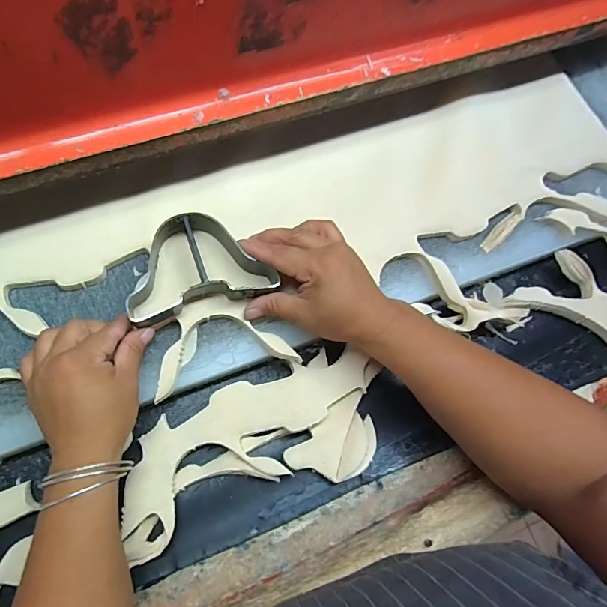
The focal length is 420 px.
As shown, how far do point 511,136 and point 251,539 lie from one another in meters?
0.50

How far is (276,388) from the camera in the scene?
15.41 inches

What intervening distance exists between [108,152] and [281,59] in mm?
156

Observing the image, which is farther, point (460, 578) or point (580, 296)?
point (580, 296)

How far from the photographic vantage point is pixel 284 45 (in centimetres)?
34.2

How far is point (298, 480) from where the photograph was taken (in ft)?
1.24

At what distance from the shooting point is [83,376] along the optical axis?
0.28 m

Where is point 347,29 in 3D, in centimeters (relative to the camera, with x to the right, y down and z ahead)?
(3.0, -21.5, 35.9)

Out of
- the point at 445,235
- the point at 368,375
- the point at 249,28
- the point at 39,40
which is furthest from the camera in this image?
the point at 445,235

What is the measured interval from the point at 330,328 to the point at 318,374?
0.07m

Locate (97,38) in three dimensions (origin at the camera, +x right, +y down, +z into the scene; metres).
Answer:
(-0.133, -0.166, 0.263)

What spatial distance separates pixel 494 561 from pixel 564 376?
0.29 metres

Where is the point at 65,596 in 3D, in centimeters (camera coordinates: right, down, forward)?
(-15.3, 18.9, 23.7)

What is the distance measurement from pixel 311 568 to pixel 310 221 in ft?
1.02

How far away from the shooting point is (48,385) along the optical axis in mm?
281

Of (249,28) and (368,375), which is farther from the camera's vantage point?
(368,375)

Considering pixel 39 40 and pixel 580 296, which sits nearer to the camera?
pixel 39 40

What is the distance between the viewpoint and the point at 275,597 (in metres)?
0.32

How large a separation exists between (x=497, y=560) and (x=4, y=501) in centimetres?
36.7

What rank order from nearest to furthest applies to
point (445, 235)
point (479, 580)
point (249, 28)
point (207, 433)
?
1. point (479, 580)
2. point (249, 28)
3. point (207, 433)
4. point (445, 235)

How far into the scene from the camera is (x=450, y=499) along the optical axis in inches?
15.11

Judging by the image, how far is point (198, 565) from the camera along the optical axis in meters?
0.34

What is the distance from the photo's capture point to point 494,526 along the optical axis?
372 millimetres
